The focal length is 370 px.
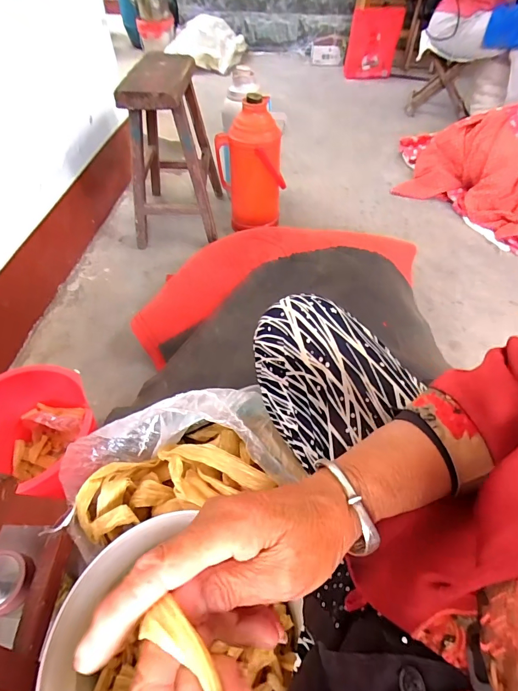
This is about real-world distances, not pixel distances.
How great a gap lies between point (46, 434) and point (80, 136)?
91.7 centimetres

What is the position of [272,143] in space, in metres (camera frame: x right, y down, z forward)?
(0.037, -0.550, 1.010)

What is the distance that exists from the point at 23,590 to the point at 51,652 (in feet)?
0.52

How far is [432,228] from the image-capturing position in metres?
1.23

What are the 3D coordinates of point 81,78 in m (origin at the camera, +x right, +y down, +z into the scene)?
(-0.553, -0.832, 1.158)

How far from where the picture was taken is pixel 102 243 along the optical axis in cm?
121.4

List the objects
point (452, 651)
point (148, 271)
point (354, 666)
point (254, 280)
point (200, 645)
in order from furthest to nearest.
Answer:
point (148, 271), point (254, 280), point (354, 666), point (452, 651), point (200, 645)

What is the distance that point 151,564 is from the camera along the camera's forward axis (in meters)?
0.17

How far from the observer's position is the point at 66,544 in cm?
45.6

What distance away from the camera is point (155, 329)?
87.9cm

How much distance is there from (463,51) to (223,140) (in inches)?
62.95

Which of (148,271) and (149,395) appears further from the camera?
(148,271)

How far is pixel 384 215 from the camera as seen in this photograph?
1.23 m

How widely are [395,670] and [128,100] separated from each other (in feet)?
3.59

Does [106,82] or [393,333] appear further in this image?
[106,82]

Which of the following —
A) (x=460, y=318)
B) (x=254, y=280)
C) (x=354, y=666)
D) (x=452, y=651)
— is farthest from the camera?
(x=460, y=318)

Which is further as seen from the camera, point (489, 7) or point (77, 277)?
point (489, 7)

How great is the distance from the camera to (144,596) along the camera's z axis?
0.16 m

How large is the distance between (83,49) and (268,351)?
4.265 feet

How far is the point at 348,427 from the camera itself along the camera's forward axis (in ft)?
1.20

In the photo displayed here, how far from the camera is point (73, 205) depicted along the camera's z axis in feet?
3.61

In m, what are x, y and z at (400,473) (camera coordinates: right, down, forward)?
(0.089, 0.080, 0.232)

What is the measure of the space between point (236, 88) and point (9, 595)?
4.225ft
